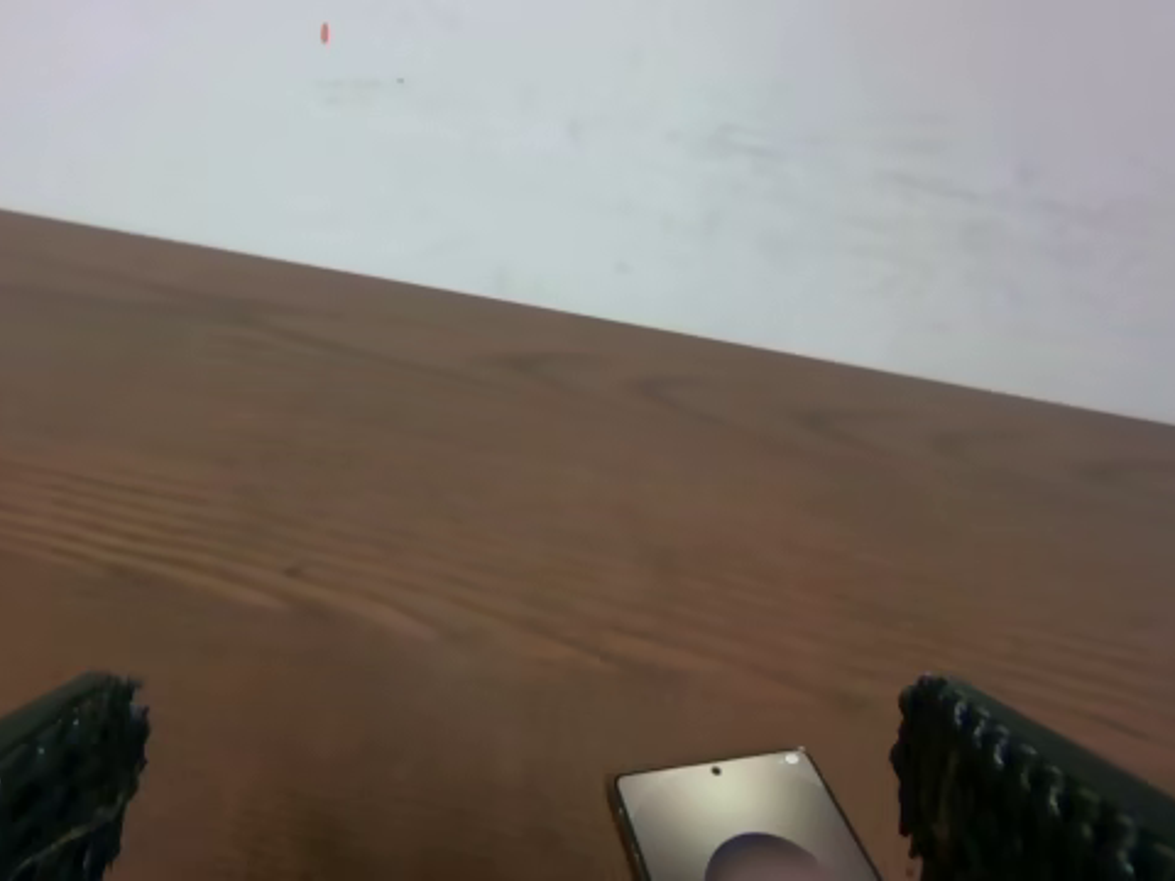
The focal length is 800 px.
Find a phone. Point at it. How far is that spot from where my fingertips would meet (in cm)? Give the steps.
Where the fingertips would meet: at (519, 722), depth: about 9.5 cm
Phone: at (735, 818), depth: about 26.1 cm
Ahead = object depth - fingertip depth = 26.1 - 9.5 = 16.6 cm
Right of the fingertips: about 7.0 cm
Down from the fingertips: about 9.1 cm
Total distance = sqrt(ahead^2 + right^2 + down^2) = sqrt(16.6^2 + 7.0^2 + 9.1^2) = 20.2 cm
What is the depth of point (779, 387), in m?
0.566
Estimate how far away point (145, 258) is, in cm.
58.9
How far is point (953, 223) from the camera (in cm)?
56.2
